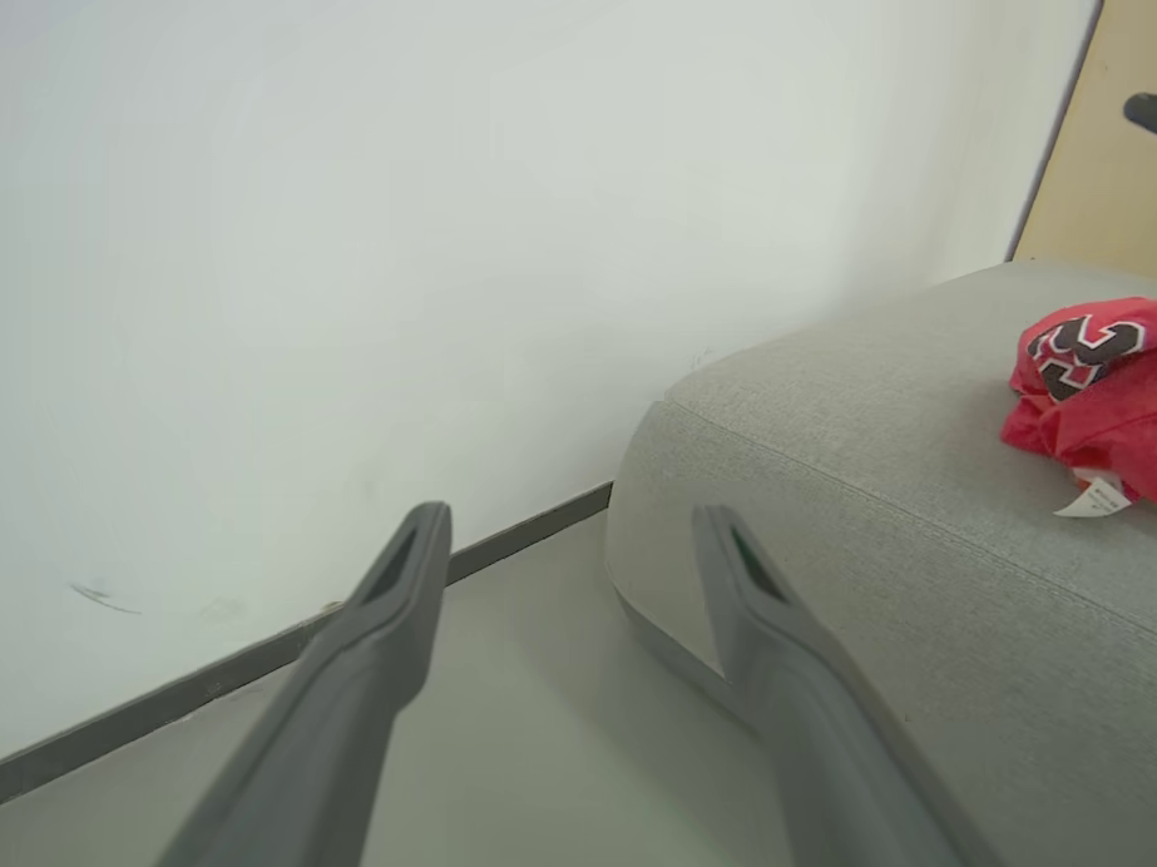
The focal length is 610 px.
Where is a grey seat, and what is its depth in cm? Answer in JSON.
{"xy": [1121, 662], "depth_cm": 34.3}
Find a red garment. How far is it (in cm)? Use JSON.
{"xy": [1132, 371], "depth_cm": 35.8}
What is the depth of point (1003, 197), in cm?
151.7
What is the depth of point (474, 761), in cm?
62.9
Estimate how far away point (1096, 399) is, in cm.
37.0
